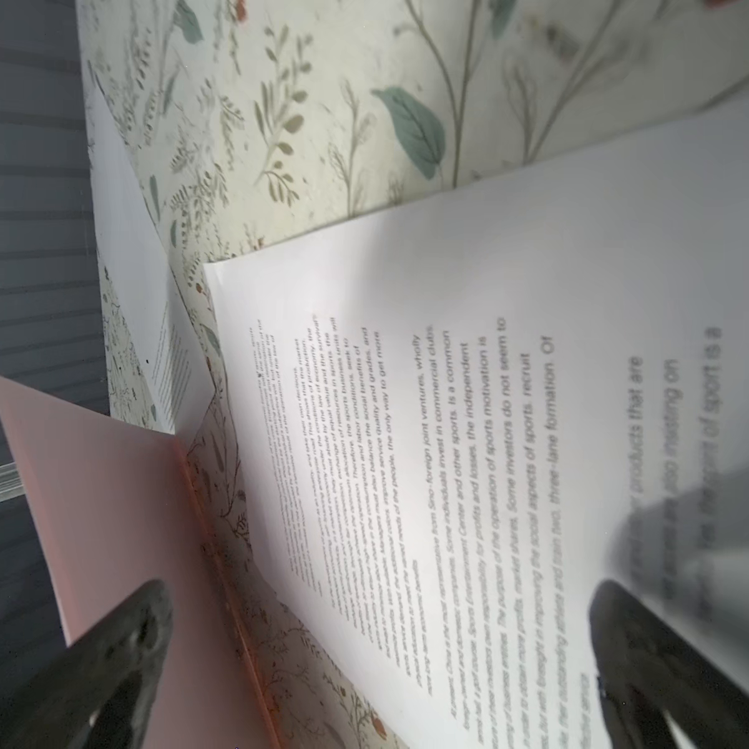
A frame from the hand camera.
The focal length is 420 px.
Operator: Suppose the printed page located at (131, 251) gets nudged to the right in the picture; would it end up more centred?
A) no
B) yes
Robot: B
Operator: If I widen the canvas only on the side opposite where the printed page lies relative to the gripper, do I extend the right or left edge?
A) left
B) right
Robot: B
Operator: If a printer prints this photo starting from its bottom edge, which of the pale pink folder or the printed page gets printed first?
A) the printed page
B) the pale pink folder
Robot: B
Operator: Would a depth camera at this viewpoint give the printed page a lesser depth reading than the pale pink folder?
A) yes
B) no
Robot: B
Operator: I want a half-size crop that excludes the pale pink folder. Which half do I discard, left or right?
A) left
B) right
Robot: A
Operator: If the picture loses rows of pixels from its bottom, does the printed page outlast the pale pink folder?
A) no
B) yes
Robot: B
